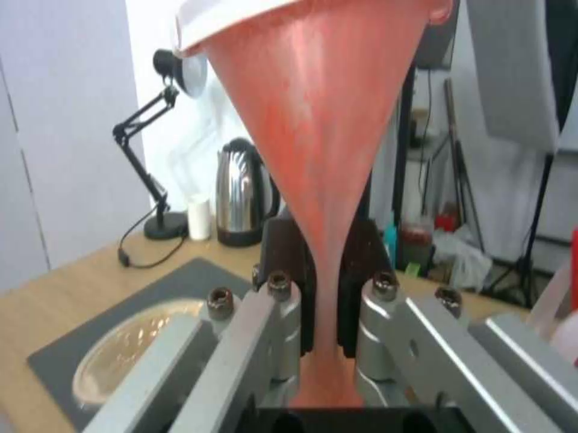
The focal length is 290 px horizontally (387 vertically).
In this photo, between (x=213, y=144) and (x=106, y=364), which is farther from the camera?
(x=213, y=144)

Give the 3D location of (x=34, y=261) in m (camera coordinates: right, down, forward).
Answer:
(-0.984, 0.133, 1.111)

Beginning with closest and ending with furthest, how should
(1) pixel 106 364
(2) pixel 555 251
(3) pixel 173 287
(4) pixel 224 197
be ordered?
1. (1) pixel 106 364
2. (3) pixel 173 287
3. (4) pixel 224 197
4. (2) pixel 555 251

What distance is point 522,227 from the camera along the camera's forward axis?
2538 mm

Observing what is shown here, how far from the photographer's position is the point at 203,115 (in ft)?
3.447

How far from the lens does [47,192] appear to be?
1095 mm

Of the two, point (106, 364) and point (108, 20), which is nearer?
point (106, 364)

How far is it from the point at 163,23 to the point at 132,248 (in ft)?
2.032

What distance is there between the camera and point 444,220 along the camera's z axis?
2.474 m

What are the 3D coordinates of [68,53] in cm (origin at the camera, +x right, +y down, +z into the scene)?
(-79.8, -43.7, 104.0)

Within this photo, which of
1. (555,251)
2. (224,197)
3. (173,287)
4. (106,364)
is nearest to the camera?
(106,364)

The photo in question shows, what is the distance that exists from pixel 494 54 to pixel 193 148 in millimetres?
1484

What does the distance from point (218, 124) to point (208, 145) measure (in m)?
0.082

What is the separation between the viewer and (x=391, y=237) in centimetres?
105.6

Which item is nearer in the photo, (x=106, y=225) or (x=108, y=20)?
(x=108, y=20)

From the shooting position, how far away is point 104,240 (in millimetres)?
1258

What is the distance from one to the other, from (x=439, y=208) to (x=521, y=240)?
0.703 metres

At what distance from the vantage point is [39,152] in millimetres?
1059

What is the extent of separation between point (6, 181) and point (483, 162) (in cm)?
319.2

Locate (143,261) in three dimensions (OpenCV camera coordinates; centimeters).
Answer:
(-41.2, 9.7, 81.6)

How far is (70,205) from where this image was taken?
1.152m

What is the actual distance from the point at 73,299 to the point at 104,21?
2.699 feet

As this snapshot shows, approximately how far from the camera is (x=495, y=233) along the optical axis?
2671 mm
